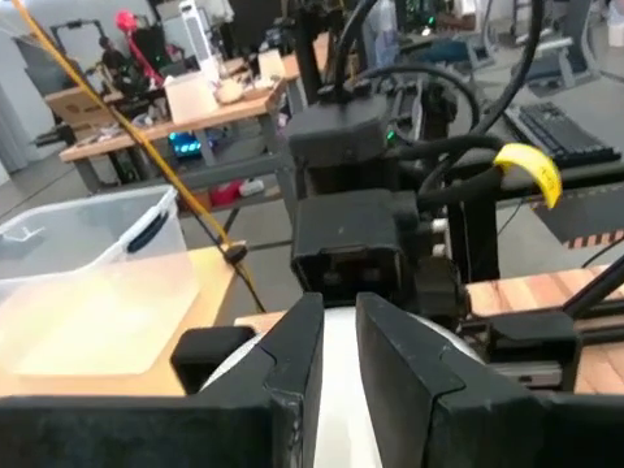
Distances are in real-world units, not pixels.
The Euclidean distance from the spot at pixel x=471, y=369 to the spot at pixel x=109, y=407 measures 2 inches.
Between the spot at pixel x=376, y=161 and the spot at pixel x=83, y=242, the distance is 38 inches.
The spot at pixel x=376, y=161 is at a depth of 10 inches.
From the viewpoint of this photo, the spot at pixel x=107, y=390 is 31 inches away.
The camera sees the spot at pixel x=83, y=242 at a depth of 39 inches.
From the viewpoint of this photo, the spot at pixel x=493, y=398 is 2 inches away.
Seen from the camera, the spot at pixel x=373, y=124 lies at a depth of 9 inches.
